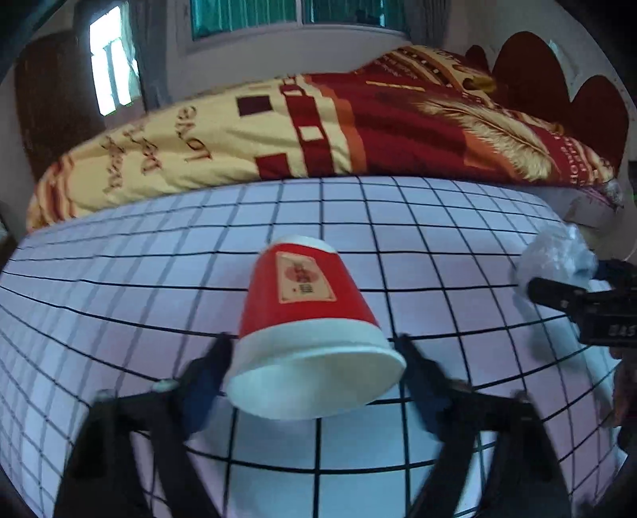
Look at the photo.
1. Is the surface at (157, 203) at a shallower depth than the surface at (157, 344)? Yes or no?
no
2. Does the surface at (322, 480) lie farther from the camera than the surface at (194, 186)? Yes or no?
no
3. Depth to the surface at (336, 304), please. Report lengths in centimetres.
8.7 cm
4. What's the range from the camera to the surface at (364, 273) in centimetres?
18.0 cm
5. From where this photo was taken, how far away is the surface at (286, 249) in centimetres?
12.5 cm
